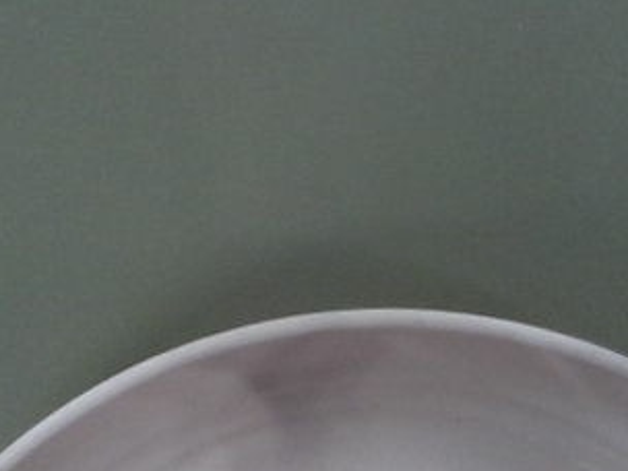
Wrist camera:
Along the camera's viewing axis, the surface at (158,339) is 7.7in out.
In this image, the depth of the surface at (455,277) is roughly 7.8in.
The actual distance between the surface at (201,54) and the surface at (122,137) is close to 0.9in.
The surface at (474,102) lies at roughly 7.8in from the camera.
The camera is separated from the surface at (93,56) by 7.7in.
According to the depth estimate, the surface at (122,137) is 7.7in from the camera.
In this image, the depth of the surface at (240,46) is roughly 7.7in.
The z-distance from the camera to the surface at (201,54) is 7.7in.
